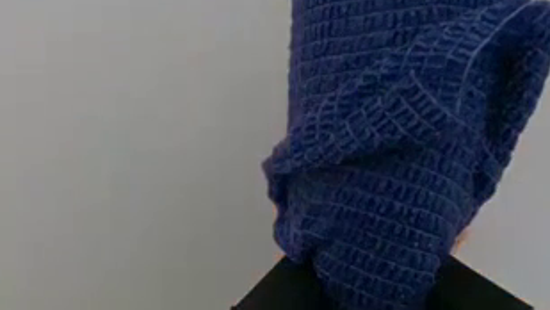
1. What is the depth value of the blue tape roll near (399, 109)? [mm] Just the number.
82
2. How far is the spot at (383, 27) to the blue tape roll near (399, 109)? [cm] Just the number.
1.4
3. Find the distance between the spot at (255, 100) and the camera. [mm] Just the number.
202
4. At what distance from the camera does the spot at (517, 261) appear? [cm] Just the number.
20.4
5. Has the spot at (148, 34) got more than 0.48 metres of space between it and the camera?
no
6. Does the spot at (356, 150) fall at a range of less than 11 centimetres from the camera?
yes
